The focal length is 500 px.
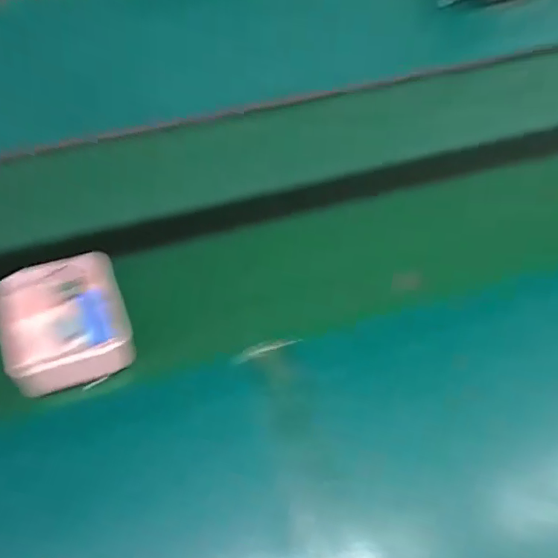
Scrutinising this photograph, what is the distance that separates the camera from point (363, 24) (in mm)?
905

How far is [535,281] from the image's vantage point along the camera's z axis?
2.083 feet

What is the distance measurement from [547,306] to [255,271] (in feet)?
1.124

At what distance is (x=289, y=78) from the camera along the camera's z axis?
2.889ft

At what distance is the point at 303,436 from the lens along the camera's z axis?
1.990 feet

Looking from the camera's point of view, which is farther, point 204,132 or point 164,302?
point 204,132

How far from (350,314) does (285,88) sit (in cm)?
42.0

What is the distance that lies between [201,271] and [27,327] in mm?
192

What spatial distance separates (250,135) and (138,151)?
0.186m

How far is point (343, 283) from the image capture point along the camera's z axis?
25.45 inches

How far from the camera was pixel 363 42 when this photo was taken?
91.2cm

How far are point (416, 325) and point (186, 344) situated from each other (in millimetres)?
295

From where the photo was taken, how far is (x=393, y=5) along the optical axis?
2.996 feet

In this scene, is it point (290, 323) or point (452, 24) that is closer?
point (290, 323)

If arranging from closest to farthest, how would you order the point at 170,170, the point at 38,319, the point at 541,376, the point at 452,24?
the point at 38,319, the point at 541,376, the point at 170,170, the point at 452,24

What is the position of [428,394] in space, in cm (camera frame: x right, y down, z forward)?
(18.6, 15.0, 63.2)

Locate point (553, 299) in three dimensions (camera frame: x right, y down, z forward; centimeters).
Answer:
(31.5, 3.3, 62.3)

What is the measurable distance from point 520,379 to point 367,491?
0.224 m

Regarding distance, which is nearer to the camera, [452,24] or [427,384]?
[427,384]

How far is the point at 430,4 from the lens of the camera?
948 millimetres

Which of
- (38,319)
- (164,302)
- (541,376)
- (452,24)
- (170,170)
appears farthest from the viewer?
(452,24)

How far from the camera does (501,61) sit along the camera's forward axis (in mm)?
942

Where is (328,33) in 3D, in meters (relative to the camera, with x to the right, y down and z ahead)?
(0.070, -0.364, 0.890)
